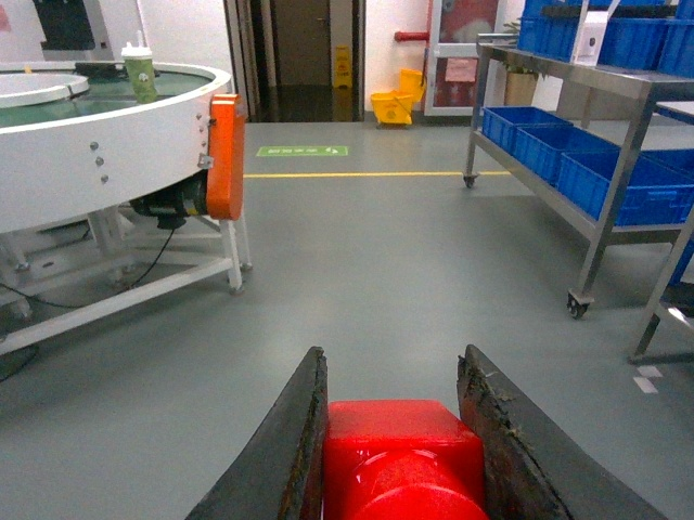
Operator: Distance of the red block seen at (401, 456) from the lens? Tell me briefly.
Robot: I'd estimate 0.08 m.
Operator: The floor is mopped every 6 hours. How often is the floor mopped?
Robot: The floor is mopped every 6 hours.
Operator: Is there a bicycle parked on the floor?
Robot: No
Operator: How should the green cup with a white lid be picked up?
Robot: Gently, keeping it upright
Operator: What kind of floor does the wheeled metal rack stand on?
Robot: A smooth grey floor
